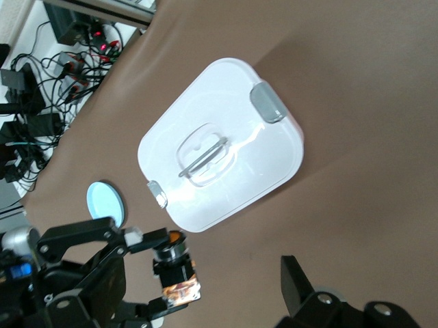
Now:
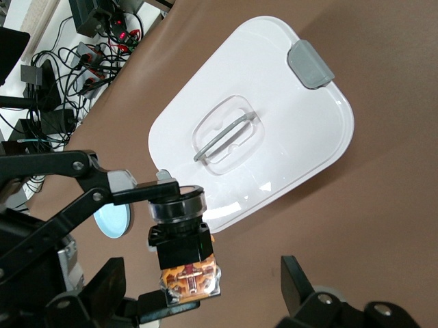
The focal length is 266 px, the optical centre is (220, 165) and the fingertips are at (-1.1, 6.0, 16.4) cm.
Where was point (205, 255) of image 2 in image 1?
[189, 276]
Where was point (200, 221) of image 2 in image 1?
[185, 255]
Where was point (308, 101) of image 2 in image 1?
[267, 132]
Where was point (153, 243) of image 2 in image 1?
[157, 273]
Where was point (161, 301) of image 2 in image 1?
[163, 305]
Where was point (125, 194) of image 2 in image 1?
[137, 246]
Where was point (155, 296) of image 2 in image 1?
[159, 301]
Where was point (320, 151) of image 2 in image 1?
[278, 171]
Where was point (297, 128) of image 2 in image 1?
[260, 153]
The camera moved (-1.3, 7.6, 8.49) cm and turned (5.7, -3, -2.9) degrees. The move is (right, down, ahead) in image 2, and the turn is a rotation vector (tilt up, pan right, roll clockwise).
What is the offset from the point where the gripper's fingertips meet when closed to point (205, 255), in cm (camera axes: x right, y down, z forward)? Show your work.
Match in image 1: (189, 276)
Lens distortion: small
With the camera's turn undone = (189, 276) rotated by (-5.7, 3, 2.9) degrees = (195, 306)
Disparity in y = 306 − 255 = 51 px
Pixels from centre = 306 − 165 = 141 px
Depth = (focal length × move down − pixels from centre × move ahead) ÷ disparity = (266 × 7.6 − 141 × 8.49) ÷ 51 = (2021.6 − 1197.09) ÷ 51 = 824.51 ÷ 51 = 16.2 cm
Right of the camera = (x − centre x) × depth ÷ focal length = (205 − 220) × 16.2 ÷ 266 = -0.9 cm
Down from the camera = (y − centre y) × depth ÷ focal length = (255 − 165) × 16.2 ÷ 266 = 5.5 cm
From the fingertips = (right, down, depth) − fingertips = (-0.9, 5.5, 16.2) − (-1.1, 6.0, 16.4) = (0.2, -0.5, -0.2) cm
If I closed now, would that point be between the fingertips? yes
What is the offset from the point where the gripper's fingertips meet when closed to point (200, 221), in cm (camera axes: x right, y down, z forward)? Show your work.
Match in image 1: (185, 255)
Lens distortion: small
With the camera's turn undone = (185, 255) rotated by (-5.7, 3, 2.9) degrees = (193, 283)
Disparity in y = 283 − 221 = 62 px
Pixels from centre = 283 − 165 = 118 px
Depth = (focal length × move down − pixels from centre × move ahead) ÷ disparity = (266 × 7.6 − 118 × 8.49) ÷ 62 = (2021.6 − 1001.82) ÷ 62 = 1019.78 ÷ 62 = 16.4 cm
Right of the camera = (x − centre x) × depth ÷ focal length = (200 − 220) × 16.4 ÷ 266 = -1.2 cm
Down from the camera = (y − centre y) × depth ÷ focal length = (221 − 165) × 16.4 ÷ 266 = 3.5 cm
From the fingertips = (right, down, depth) − fingertips = (-1.2, 3.5, 16.4) − (-1.1, 6.0, 16.4) = (-0.1, -2.5, 0.0) cm
If I closed now, would that point be between the fingertips? no
